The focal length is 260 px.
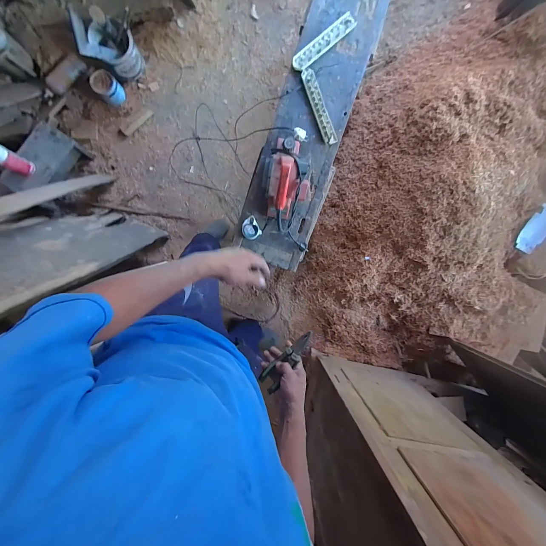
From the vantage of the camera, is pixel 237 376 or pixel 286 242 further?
pixel 286 242

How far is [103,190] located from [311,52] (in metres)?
1.225

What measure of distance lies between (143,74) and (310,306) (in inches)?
60.05

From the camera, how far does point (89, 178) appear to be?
1.333 m

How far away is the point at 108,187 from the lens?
141.7cm

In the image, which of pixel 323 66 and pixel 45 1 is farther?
pixel 45 1

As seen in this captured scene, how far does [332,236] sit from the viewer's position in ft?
4.340

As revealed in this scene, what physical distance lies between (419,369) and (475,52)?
5.218 feet

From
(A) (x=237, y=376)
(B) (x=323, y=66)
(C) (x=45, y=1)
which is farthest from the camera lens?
(C) (x=45, y=1)

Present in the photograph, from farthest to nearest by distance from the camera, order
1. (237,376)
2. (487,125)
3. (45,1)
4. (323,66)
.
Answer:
1. (45,1)
2. (487,125)
3. (323,66)
4. (237,376)

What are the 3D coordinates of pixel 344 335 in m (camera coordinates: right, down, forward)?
(0.370, 0.322, 1.333)

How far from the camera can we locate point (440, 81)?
1.157 metres

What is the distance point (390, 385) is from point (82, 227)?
1.517 metres

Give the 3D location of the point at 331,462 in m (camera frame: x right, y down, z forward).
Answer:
(0.204, 0.666, 0.905)

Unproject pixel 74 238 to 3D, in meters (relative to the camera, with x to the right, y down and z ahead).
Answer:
(-0.808, -0.139, 1.052)

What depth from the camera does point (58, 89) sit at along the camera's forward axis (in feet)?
4.296

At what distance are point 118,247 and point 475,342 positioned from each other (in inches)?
66.84

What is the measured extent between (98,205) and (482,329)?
2044 millimetres

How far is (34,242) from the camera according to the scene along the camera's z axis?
3.063ft

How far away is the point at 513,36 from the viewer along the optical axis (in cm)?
117.3

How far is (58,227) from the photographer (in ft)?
3.583

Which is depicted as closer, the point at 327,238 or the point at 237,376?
the point at 237,376

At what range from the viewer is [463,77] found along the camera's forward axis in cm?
113.3
